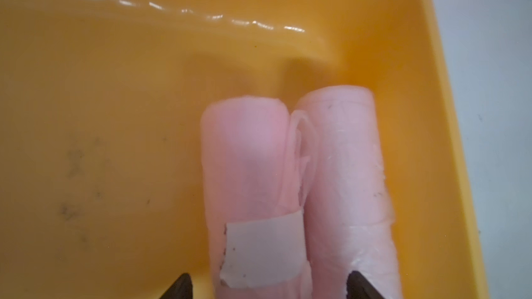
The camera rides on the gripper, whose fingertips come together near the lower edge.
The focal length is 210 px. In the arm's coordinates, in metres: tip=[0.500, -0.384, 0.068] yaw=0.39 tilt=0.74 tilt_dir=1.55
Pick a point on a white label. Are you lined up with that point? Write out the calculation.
White label: pixel (264, 250)
Going straight down, the gripper lands at: (268, 285)
Error right in the image ≈ -0.006 m
Error up in the image ≈ 0.017 m
Image right, in the arm's axes = (cos(yaw), sin(yaw)) = (cos(0.39), sin(0.39)) = (0.925, 0.380)
Image up, in the arm's axes = (-sin(yaw), cos(yaw)) = (-0.380, 0.925)
Move = error right × image right + error up × image up = -0.006 × (0.925, 0.380) + 0.017 × (-0.380, 0.925) = (-0.012, 0.013) m
Target = tip + move = (0.500, -0.384) + (-0.012, 0.013) = (0.488, -0.371) m
Length of the move = √((-0.012)² + 0.013²) = 0.018 m
Lined up (within 0.02 m)? 0.018 < 0.02, so yes
